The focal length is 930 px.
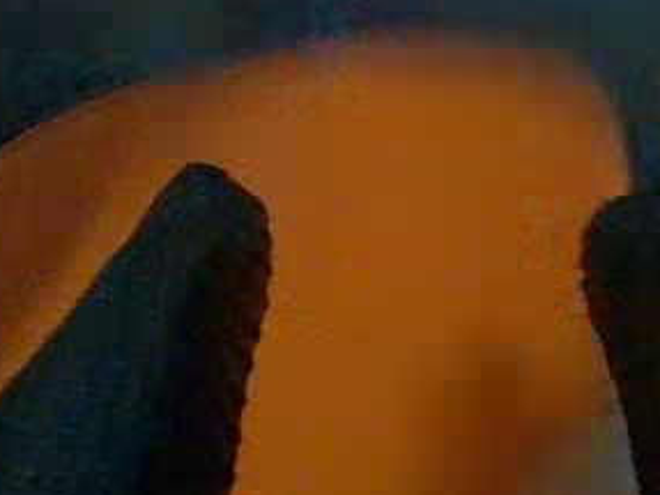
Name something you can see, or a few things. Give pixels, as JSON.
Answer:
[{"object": "orange plate", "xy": [394, 183]}]

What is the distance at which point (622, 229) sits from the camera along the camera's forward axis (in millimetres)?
93

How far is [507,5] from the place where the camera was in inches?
11.39

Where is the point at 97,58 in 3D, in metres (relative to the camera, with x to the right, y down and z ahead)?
(-0.076, -0.062, 0.300)

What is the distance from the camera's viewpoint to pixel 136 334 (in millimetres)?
70

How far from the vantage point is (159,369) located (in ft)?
0.23

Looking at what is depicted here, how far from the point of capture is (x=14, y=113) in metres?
0.29

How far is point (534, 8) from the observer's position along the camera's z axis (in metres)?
0.29

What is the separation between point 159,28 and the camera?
30.3 centimetres

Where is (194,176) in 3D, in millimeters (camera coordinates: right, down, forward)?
(-14, -7, 96)

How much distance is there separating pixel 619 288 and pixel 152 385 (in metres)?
0.05

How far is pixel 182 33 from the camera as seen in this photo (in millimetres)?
307

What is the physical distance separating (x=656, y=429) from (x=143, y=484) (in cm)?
4.5
